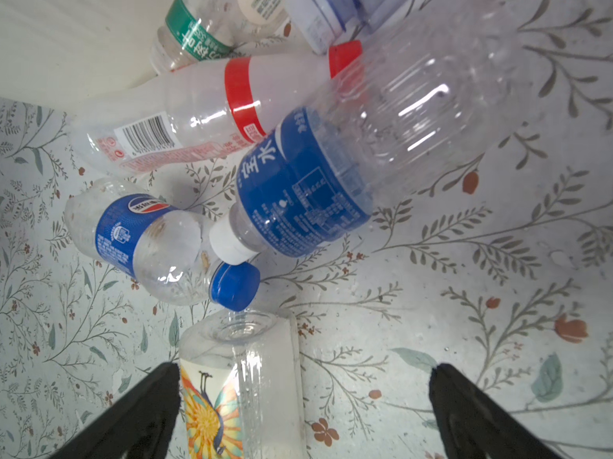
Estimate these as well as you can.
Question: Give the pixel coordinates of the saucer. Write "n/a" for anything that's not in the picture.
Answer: n/a

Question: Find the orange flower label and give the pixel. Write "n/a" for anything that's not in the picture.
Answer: 207,422

